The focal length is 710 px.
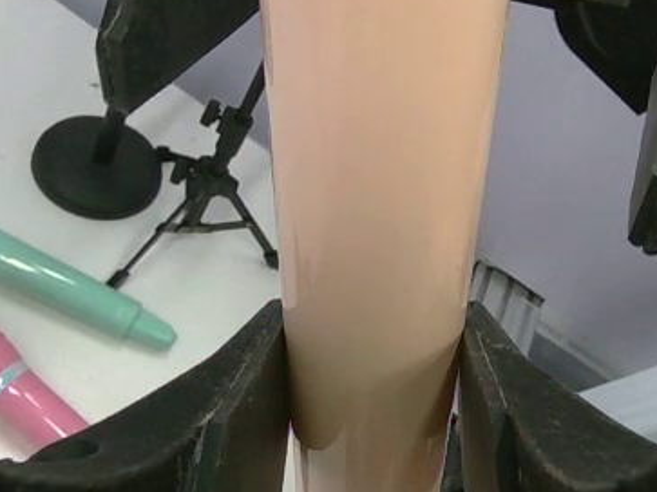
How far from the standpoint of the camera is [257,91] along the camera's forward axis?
53.9 centimetres

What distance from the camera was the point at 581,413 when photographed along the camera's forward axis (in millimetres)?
85

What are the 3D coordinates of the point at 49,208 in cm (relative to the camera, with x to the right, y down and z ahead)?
(-23.6, -3.2, 63.2)

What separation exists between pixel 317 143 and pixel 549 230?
2.271 ft

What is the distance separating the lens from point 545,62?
2.046 feet

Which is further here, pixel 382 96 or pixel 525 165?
pixel 525 165

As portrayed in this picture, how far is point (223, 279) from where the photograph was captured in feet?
2.184

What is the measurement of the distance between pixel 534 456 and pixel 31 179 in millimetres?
640

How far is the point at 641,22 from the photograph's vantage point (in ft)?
0.548

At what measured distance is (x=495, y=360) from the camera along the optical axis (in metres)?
0.106

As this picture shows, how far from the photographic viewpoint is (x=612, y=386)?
454mm

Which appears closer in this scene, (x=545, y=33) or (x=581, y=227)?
(x=545, y=33)

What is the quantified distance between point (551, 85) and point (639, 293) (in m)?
0.266

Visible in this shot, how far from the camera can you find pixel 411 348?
11.6cm

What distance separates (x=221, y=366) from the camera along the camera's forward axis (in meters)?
0.108

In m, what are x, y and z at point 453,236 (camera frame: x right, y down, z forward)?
(0.019, -0.002, 0.107)

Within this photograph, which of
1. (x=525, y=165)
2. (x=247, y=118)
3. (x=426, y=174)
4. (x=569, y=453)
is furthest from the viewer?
(x=525, y=165)

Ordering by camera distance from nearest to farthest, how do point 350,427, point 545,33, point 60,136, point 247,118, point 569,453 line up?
point 569,453
point 350,427
point 247,118
point 545,33
point 60,136

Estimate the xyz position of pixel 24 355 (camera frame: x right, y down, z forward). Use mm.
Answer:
(-226, 82, 558)

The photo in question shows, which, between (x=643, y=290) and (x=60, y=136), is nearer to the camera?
(x=60, y=136)

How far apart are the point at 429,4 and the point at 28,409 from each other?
0.497 m

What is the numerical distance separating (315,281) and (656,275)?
0.705 m

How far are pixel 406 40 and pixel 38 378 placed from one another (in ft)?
1.645
